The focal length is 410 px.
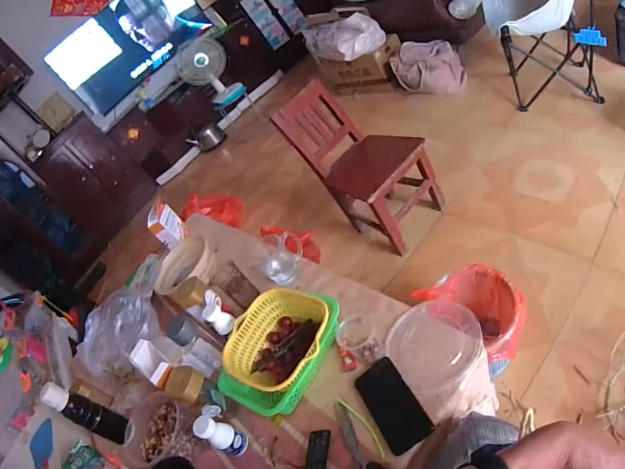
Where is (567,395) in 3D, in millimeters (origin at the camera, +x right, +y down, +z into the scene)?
(652, 369, 819)

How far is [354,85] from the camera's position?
2.36 meters

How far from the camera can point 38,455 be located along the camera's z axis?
0.79 metres

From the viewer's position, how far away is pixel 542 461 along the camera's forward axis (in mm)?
275

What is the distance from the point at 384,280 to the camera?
1.35 m

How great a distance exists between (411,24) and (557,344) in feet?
6.20

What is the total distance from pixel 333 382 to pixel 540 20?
1533 millimetres

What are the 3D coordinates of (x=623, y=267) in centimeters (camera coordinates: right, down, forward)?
(91.9, 4.8, 94.3)

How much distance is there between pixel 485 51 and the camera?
6.781ft

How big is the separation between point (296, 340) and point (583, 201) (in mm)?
1090

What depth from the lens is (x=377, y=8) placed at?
2090 mm

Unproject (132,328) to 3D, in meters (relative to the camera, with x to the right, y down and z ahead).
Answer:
(-0.475, 0.237, 0.982)

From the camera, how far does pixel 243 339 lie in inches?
30.40

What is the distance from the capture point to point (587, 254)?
1031 mm

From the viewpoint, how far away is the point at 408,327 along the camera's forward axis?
2.231 ft
